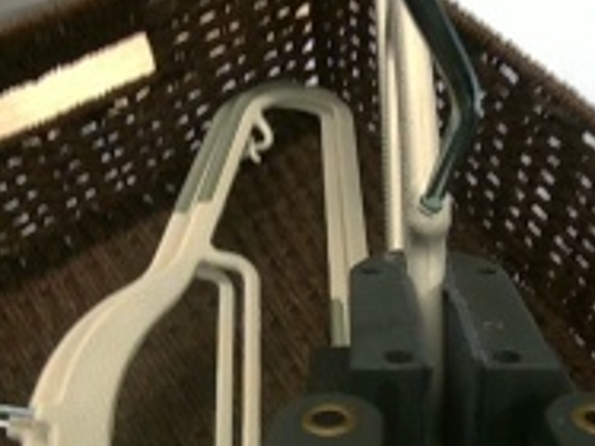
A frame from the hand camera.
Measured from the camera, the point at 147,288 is 261 millimeters away.
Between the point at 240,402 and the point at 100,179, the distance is 132 millimeters.
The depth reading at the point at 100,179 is 350 millimeters.
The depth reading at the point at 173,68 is 335 millimeters.
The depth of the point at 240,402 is 297 millimeters.
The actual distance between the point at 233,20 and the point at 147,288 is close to 144 millimeters.
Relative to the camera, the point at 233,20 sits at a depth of 337 millimeters.
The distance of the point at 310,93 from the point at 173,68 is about 78 millimeters.
